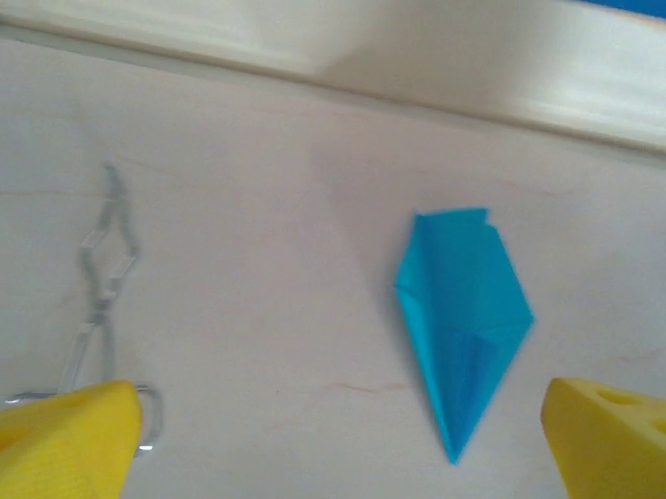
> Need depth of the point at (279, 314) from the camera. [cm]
Around 33.3 cm
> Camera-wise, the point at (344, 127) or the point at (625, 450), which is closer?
The point at (625, 450)
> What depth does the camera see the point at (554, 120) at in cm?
Around 45.2 cm
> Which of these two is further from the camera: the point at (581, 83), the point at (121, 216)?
The point at (581, 83)
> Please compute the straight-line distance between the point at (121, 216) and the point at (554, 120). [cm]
Around 45.6 cm
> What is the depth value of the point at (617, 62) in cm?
Around 38.4 cm
